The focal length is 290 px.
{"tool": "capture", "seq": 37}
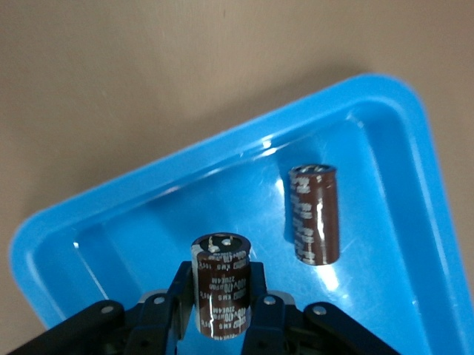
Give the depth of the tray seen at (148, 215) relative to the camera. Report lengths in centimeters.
Around 19.4 cm.
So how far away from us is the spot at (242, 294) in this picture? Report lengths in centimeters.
Around 13.9 cm.
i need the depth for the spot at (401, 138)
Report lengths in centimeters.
Around 17.3 cm.
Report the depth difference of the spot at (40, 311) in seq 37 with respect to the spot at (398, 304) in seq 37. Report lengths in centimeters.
Around -5.7 cm.
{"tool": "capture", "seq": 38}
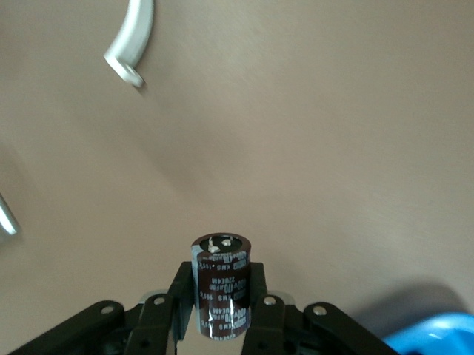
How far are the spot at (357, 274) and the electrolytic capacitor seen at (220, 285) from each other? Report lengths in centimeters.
Around 18.3 cm.
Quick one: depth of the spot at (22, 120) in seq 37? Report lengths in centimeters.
Around 18.1 cm.
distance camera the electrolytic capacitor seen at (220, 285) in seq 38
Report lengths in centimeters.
Around 14.0 cm.
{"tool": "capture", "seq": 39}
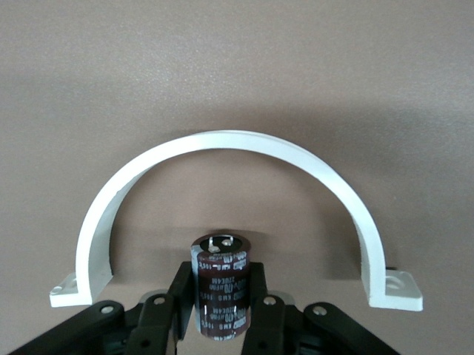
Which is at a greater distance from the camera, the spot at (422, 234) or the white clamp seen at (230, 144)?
The spot at (422, 234).
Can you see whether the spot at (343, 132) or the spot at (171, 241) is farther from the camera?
The spot at (171, 241).
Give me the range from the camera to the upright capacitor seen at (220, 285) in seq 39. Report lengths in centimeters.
Around 14.0 cm.
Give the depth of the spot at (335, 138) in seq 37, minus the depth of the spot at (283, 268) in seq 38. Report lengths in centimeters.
-8.7 cm.
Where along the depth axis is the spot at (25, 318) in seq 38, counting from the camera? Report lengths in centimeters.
Around 33.1 cm.
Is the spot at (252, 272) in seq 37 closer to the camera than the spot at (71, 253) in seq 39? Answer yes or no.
Yes.
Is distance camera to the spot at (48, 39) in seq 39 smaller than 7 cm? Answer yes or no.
No.
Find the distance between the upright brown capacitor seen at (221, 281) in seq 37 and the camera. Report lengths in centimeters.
Around 13.4 cm.
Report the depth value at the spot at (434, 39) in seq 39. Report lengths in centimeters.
Around 13.5 cm.
